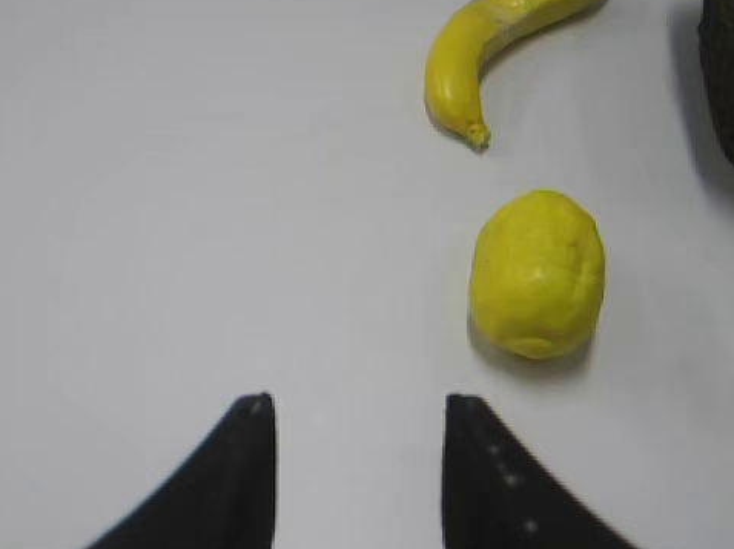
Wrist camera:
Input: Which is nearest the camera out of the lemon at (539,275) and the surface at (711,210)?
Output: The lemon at (539,275).
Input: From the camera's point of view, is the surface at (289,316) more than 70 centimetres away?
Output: No.
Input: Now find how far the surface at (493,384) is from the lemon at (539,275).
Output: Approximately 6.1 centimetres.
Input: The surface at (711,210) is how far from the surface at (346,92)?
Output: Approximately 22.3 centimetres.
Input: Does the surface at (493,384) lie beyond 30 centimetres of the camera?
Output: Yes.
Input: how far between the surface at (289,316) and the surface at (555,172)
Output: Approximately 17.3 centimetres.
